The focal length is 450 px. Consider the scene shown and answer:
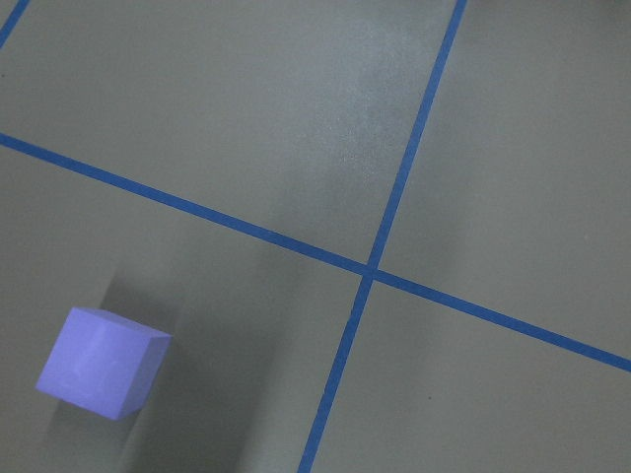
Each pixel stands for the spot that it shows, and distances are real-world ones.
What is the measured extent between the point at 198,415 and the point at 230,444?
3.5 cm

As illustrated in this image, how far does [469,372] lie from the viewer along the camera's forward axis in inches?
15.33

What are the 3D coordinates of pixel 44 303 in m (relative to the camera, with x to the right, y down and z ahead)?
(-0.226, 0.057, 0.379)

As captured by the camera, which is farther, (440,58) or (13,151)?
(440,58)

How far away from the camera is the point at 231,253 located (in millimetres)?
398

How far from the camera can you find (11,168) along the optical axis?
40.1 cm

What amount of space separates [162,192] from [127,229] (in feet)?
0.14

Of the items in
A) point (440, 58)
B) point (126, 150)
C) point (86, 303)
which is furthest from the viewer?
point (440, 58)

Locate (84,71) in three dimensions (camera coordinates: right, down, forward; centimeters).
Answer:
(-21.7, -15.3, 42.5)

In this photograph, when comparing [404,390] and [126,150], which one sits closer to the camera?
[404,390]

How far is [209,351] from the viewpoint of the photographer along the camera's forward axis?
0.38 metres

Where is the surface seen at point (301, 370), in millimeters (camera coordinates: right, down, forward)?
(-12, 113, 381)

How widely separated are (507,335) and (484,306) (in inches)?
1.21

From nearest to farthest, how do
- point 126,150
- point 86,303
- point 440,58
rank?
1. point 86,303
2. point 126,150
3. point 440,58

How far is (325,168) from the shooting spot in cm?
41.9

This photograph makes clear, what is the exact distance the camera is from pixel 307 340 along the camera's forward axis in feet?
1.27

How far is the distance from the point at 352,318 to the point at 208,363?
0.414 feet

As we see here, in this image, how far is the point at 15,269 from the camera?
384 mm

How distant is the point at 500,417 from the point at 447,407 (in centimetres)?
4.6

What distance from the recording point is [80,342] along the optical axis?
31.8cm

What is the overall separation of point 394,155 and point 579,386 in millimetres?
260

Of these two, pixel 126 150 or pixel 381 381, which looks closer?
pixel 381 381

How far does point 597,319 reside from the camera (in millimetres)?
406
